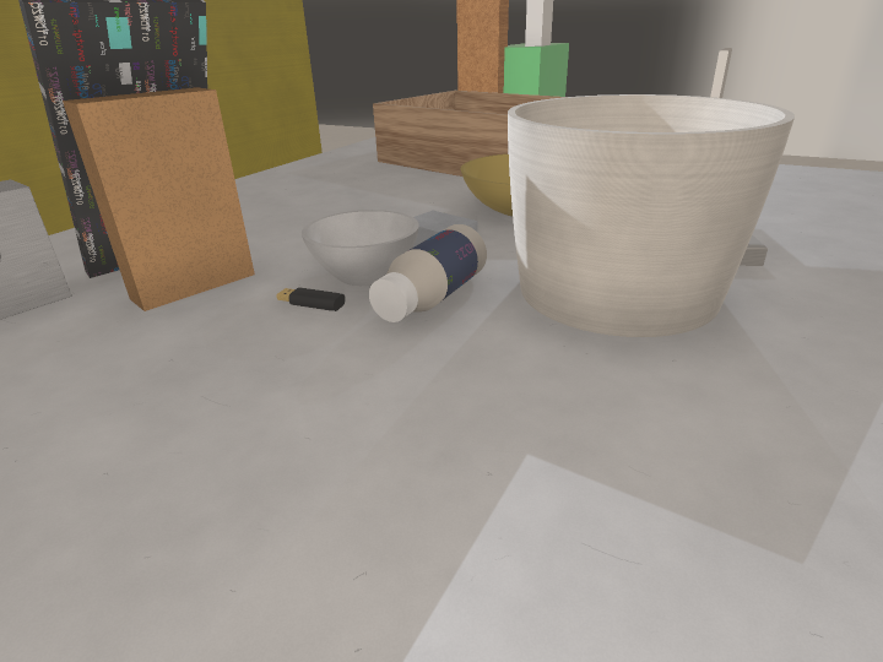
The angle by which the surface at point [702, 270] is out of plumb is 8°.
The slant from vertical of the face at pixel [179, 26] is 26°.
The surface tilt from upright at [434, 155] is 0°.
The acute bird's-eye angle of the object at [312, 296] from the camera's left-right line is 20°.
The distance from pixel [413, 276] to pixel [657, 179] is 155mm.
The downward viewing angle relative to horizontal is 29°.
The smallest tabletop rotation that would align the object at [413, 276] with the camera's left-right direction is 59°.
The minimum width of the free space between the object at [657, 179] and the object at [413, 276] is 24mm.
